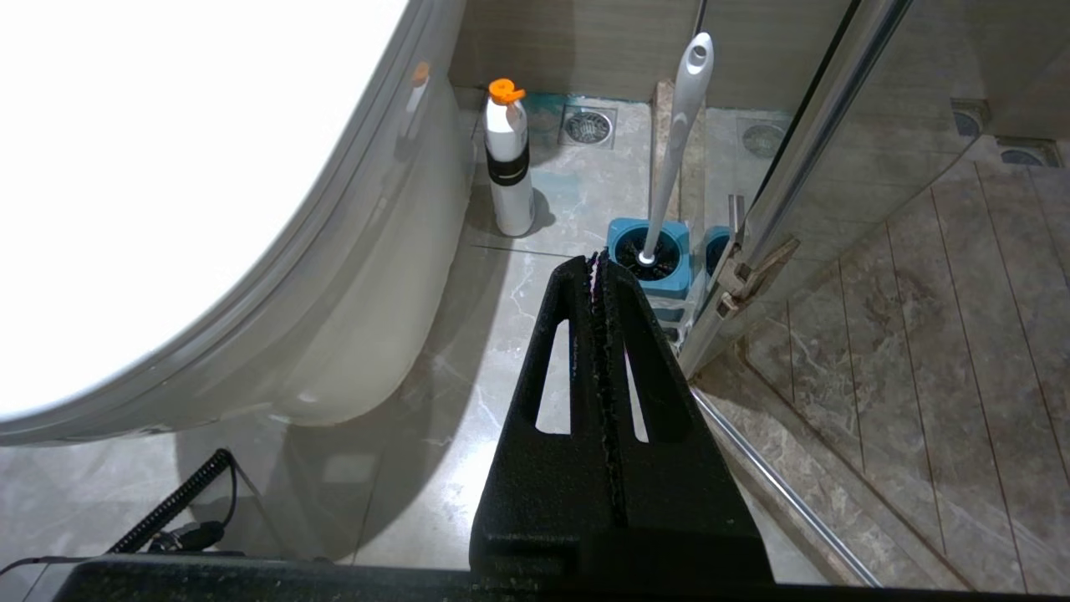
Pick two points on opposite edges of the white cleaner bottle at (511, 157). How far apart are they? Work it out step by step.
Physical span ≈ 5.3 cm
Edge pixels: (487, 159), (528, 156)
Span in the image = √((528 - 487)² + (159 - 156)²) = 41 px
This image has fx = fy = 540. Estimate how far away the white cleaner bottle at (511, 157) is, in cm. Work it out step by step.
Distance from the camera = focal length × physical span / span in the image = 540 × 5.3 / 41 = 69.8 cm
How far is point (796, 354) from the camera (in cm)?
70.7
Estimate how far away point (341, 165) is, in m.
0.389
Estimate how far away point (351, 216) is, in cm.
41.5
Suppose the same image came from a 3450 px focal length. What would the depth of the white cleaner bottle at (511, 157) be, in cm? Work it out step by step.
Distance from the camera = focal length × physical span / span in the image = 3450 × 5.3 / 41 = 446.0 cm
